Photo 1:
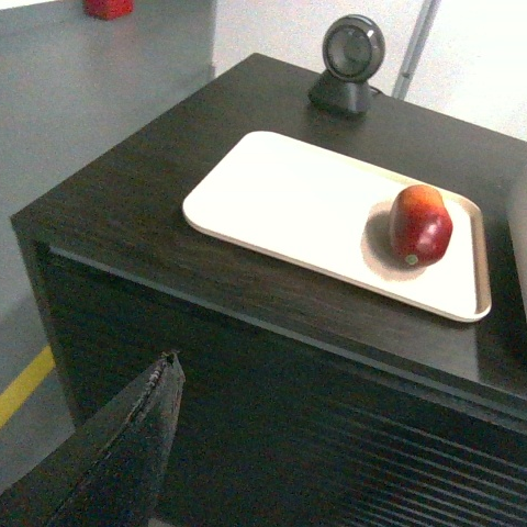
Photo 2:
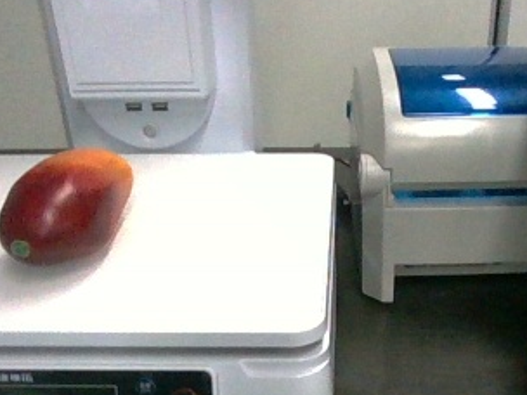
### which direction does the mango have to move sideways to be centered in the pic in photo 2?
right

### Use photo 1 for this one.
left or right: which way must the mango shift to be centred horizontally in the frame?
left

